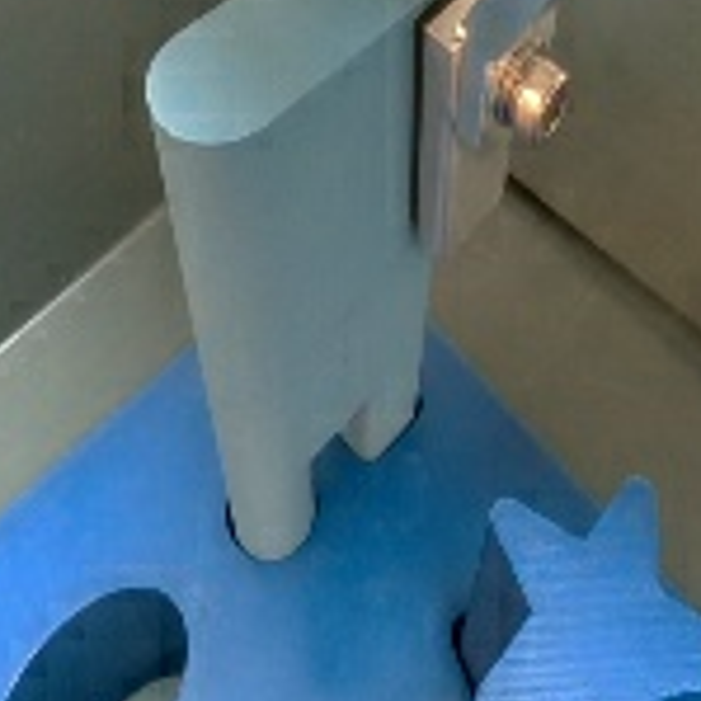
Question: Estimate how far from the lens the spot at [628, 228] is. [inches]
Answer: about 10.6 inches

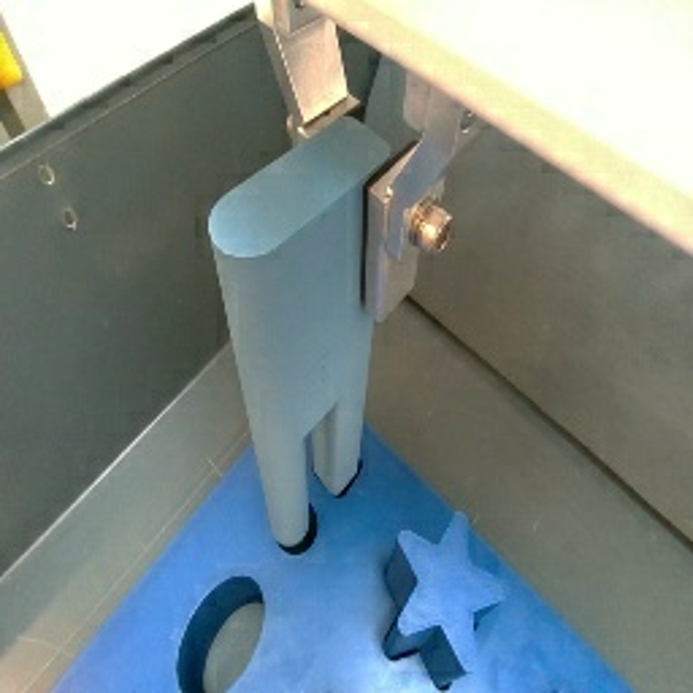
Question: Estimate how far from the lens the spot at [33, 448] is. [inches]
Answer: about 9.6 inches

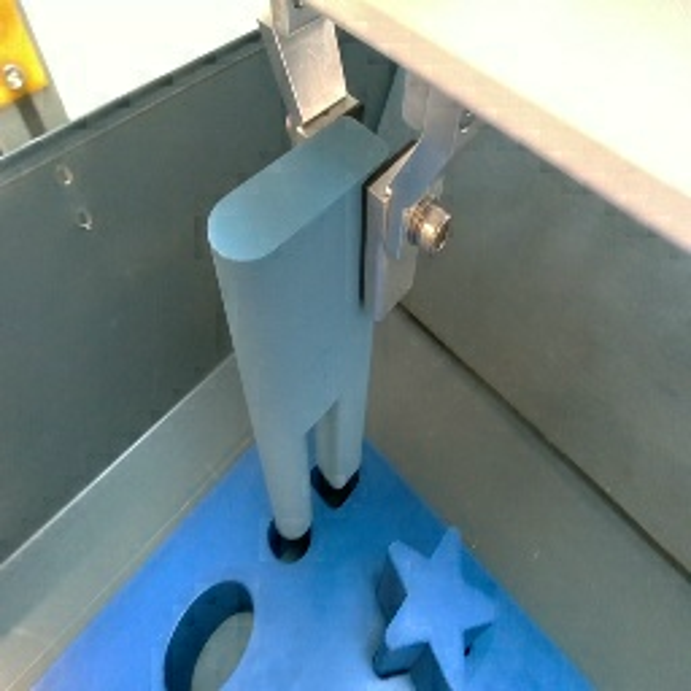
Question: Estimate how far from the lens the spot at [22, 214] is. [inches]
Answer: about 8.3 inches

